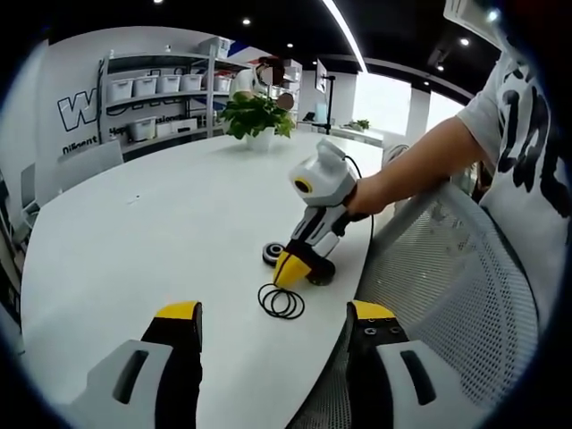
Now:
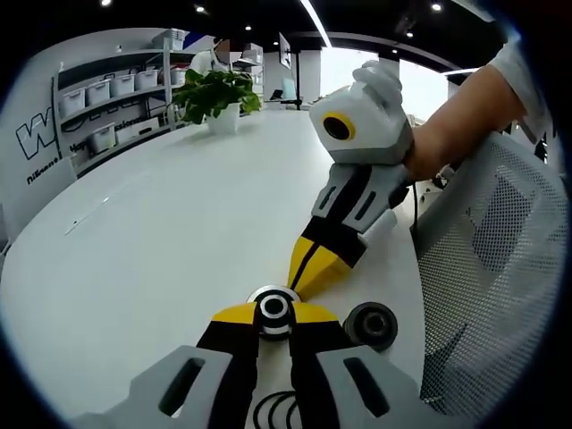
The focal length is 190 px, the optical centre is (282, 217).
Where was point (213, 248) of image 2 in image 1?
[248, 225]
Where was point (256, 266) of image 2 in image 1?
[271, 236]
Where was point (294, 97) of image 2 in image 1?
[325, 121]
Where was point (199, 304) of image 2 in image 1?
[238, 247]
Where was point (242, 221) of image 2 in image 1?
[267, 214]
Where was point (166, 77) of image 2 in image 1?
[209, 83]
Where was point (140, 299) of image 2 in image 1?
[202, 243]
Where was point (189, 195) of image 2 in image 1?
[234, 194]
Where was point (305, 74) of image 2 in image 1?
[339, 97]
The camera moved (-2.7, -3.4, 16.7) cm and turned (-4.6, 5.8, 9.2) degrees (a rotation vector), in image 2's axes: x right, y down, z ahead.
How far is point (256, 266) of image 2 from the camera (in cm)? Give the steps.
Same point in image 1: (271, 236)
Lens distortion: small
Without the rotation = (271, 236) rotated by (4.6, -5.8, -9.2) degrees = (254, 224)
Parallax in y = 224 − 266 = -42 px
Pixels from centre = 224 − 217 = 7 px
Depth = (focal length × move down − pixels from centre × move ahead) ÷ parallax = (190 × (-3.4) − 7 × 16.7) ÷ (-42) = (-646 − 116.9) ÷ (-42) = -762.9 ÷ (-42) = 18.2 cm
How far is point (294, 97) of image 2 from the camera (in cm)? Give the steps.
Same point in image 1: (325, 121)
Lens distortion: too large to triangulate
Estimated depth ≈ 176.4 cm
